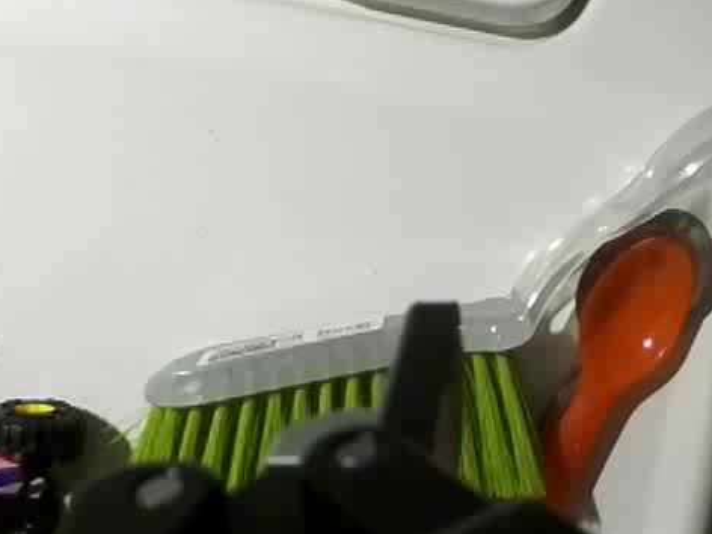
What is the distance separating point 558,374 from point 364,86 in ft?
0.399

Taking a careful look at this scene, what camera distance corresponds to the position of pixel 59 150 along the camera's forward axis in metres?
0.395

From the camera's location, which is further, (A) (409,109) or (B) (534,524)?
(A) (409,109)

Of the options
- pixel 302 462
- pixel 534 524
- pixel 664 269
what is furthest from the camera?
pixel 664 269

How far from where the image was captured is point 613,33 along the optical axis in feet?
1.306

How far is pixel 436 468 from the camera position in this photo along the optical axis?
0.116 metres

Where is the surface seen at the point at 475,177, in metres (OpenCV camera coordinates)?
(0.042, -0.032, 0.390)

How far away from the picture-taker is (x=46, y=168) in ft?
1.297

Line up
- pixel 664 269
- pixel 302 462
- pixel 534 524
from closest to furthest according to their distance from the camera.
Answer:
1. pixel 534 524
2. pixel 302 462
3. pixel 664 269

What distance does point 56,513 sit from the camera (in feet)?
1.278

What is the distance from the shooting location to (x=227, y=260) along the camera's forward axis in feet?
1.296

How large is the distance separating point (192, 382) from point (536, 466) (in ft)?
0.380

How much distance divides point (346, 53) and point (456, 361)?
26.4cm

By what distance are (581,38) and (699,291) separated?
0.105 m

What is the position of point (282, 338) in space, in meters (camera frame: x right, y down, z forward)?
(-0.024, 0.024, 0.390)

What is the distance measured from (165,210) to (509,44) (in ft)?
0.438

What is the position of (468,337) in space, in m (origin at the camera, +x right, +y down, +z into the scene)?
(0.038, 0.023, 0.370)

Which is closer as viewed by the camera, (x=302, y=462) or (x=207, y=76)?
(x=302, y=462)

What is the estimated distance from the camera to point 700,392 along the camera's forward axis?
366mm

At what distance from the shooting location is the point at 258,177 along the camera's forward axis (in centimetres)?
39.3

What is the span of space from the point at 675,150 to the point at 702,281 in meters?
0.052

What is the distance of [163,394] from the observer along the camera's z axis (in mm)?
382
